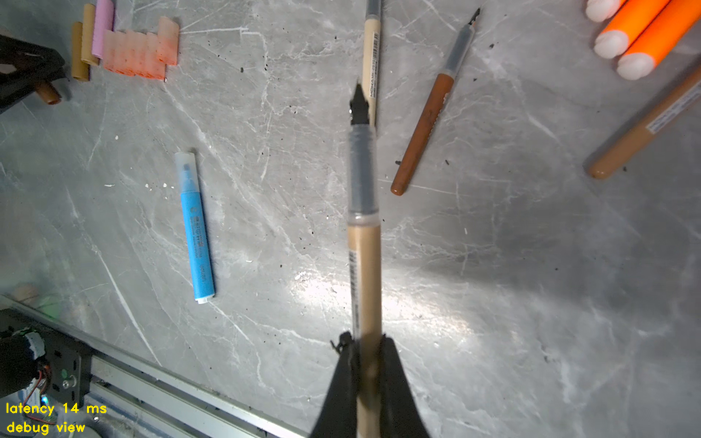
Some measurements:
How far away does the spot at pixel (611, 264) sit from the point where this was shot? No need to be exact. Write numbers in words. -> Fifteen centimetres.
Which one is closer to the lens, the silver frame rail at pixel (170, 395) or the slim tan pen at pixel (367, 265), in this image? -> The slim tan pen.
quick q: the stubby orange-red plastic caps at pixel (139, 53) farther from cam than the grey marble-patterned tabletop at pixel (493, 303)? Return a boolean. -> True
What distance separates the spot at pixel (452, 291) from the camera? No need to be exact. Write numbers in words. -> Seventeen centimetres.
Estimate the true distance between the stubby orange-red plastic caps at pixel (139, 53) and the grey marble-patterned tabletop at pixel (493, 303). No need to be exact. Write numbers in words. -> Thirty-eight centimetres.
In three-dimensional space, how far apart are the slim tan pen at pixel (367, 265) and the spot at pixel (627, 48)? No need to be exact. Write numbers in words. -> Nineteen centimetres.
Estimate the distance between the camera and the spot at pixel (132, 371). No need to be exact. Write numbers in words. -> Twenty-eight centimetres.
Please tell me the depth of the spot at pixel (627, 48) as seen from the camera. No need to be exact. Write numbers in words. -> Fourteen centimetres.
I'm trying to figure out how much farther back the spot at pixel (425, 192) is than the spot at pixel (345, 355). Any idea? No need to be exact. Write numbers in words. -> Nine centimetres.
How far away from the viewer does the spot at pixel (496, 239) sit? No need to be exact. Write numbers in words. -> Sixteen centimetres.
